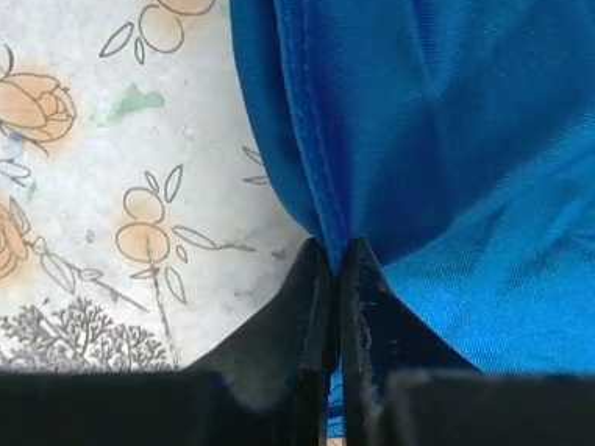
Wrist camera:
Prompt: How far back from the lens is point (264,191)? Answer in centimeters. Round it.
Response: 15 centimeters

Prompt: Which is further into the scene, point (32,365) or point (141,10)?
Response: point (32,365)

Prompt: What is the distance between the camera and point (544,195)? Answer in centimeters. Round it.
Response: 14 centimeters

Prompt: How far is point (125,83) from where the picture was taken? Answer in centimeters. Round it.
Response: 14 centimeters

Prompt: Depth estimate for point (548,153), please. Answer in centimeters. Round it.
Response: 13 centimeters

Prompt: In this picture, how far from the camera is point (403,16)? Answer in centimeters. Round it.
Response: 12 centimeters

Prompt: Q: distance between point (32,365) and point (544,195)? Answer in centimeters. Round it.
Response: 14 centimeters

